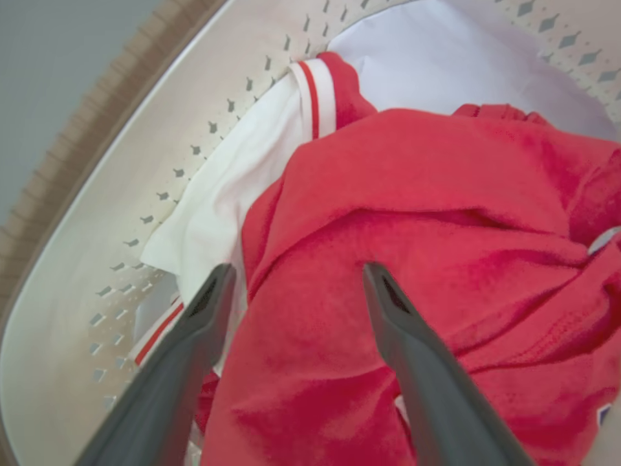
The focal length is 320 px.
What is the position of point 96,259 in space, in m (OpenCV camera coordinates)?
(-0.093, 0.012, 0.131)

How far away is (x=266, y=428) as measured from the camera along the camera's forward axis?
0.325ft

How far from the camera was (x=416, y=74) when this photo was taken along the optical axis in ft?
0.610

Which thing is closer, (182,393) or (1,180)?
(182,393)

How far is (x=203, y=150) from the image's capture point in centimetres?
15.6

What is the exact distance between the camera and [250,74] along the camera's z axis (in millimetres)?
150

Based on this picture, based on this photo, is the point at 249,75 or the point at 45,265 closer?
the point at 45,265

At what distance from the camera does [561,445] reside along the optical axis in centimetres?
11.7

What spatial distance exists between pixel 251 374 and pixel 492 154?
0.120 m

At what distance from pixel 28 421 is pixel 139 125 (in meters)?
0.118

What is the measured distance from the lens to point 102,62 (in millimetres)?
248

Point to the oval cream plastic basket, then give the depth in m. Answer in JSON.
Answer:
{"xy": [72, 258], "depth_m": 0.118}

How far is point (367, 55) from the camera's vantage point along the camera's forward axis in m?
0.186

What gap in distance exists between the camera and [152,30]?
96 millimetres

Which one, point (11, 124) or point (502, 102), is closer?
point (502, 102)

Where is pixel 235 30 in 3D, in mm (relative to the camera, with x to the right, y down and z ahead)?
(-30, -80, 125)

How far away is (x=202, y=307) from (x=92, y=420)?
0.321ft

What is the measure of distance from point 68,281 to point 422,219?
0.140m
